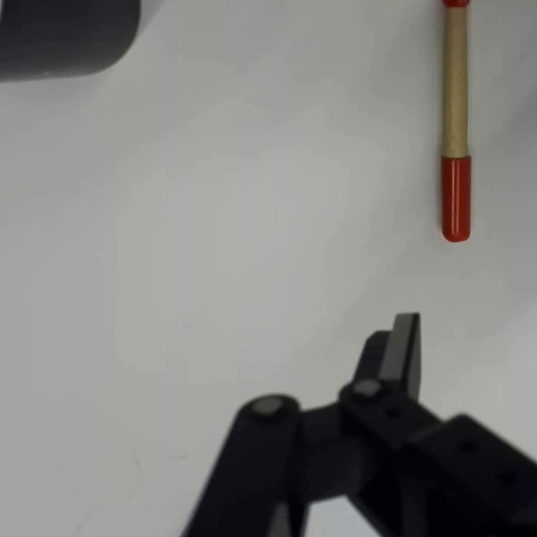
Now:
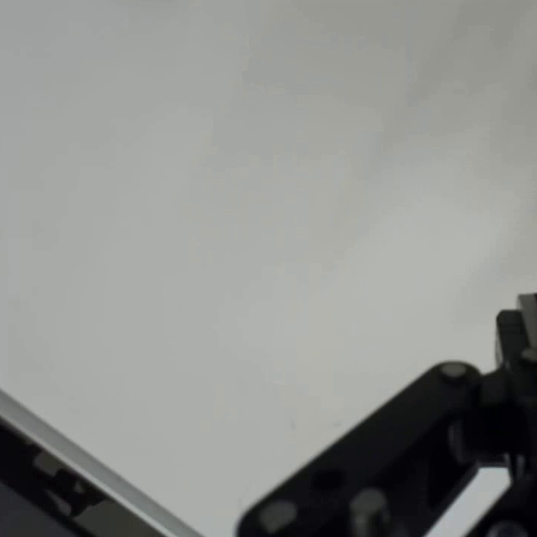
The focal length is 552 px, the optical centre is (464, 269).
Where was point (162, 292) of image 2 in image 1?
[8, 350]
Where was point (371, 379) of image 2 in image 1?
[220, 419]
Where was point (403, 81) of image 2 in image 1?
[263, 191]
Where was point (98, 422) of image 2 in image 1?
out of view
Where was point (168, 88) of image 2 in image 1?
[41, 175]
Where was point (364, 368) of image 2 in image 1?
[214, 410]
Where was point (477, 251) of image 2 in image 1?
[317, 316]
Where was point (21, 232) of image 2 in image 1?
out of view
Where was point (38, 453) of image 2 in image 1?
out of view
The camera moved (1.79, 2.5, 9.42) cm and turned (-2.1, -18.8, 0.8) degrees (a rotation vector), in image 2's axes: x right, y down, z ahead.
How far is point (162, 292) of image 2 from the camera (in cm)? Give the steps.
In image 1: (8, 350)
Lens distortion: small
Corrected for the turn = (8, 350) rotated by (2.1, 18.8, -0.8) degrees = (257, 321)
Disparity in x = 257 - 162 = 95 px
Pixels from centre = 257 - 464 = -207 px
Depth = (focal length * move right - pixels from centre * move ahead) / disparity = (552 * 1.79 - (-207) * 9.42) / 95 = (988.08 - (-1949.94)) / 95 = 2938.02 / 95 = 30.9 cm
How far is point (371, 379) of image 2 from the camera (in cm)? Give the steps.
In image 1: (220, 419)
Lens distortion: small
Corrected for the turn = (220, 419) rotated by (2.1, 18.8, -0.8) degrees = (418, 388)
Disparity in x = 418 - 371 = 47 px
Pixels from centre = 418 - 464 = -46 px
Depth = (focal length * move right - pixels from centre * move ahead) / disparity = (552 * 1.79 - (-46) * 9.42) / 47 = (988.08 - (-433.32)) / 47 = 1421.4 / 47 = 30.2 cm
